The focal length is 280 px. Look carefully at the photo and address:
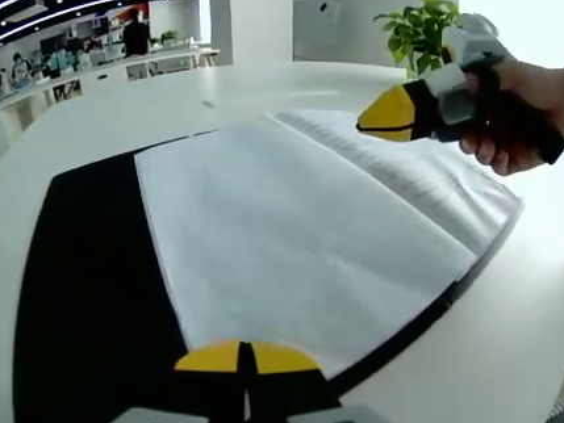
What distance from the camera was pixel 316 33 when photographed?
2.909 metres

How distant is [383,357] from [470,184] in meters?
0.215

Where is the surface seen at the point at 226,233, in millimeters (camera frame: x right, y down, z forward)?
(-37, 14, 182)

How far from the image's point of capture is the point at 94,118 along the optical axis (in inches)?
17.14

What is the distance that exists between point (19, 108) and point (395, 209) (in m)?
2.994

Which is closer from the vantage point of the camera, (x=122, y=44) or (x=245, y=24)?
(x=245, y=24)

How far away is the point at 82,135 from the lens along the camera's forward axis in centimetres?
36.1

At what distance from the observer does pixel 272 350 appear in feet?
0.324

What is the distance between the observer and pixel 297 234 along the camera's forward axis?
0.592ft

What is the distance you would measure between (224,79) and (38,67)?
18.263 ft

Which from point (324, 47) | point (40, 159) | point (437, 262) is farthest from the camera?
point (324, 47)

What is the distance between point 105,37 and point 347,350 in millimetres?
5253

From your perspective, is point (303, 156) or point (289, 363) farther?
point (303, 156)

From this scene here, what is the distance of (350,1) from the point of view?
239.6 centimetres

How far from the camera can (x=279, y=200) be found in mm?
211

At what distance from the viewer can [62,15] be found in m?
3.364

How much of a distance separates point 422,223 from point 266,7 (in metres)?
2.986

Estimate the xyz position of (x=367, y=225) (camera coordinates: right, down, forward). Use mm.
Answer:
(60, 9, 187)

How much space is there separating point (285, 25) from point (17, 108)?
2.865 m

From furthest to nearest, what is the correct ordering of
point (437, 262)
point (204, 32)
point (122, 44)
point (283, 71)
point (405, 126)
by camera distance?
point (204, 32)
point (122, 44)
point (283, 71)
point (405, 126)
point (437, 262)

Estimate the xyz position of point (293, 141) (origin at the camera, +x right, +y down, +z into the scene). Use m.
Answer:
(0.014, -0.076, 0.293)

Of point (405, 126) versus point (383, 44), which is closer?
point (405, 126)

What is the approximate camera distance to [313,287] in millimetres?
147
